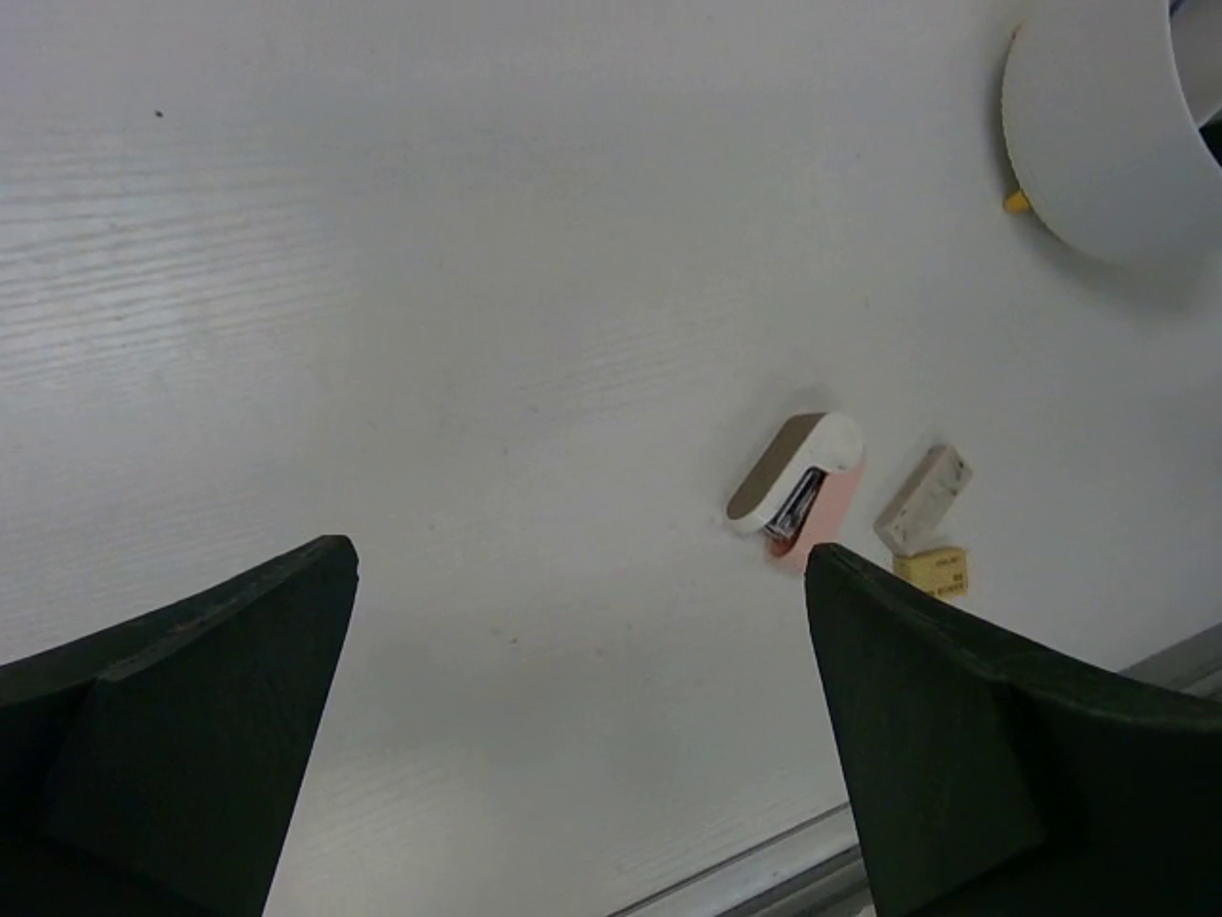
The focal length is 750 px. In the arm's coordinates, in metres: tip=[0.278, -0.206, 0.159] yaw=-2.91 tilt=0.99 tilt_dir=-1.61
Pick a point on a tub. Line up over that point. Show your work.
Tub: at (1098, 134)
Going straight down, the gripper lands at: (451, 534)
Gap right in the image ≈ 0.254 m
Gap up in the image ≈ 0.168 m
Image right, in the arm's axes = (cos(yaw), sin(yaw)) = (cos(-2.91), sin(-2.91)) = (-0.973, -0.230)
Image up, in the arm's axes = (-sin(yaw), cos(yaw)) = (0.230, -0.973)
Move = gap right · image right + gap up · image up = 0.254 · (-0.973, -0.230) + 0.168 · (0.230, -0.973) = (-0.209, -0.222) m
Target = tip + move = (0.278, -0.206) + (-0.209, -0.222) = (0.069, -0.428) m
Length of the move = √((-0.209)² + (-0.222)²) = 0.305 m
Already lined up (within 0.02 m)? 0.305 ≥ 0.02, so no
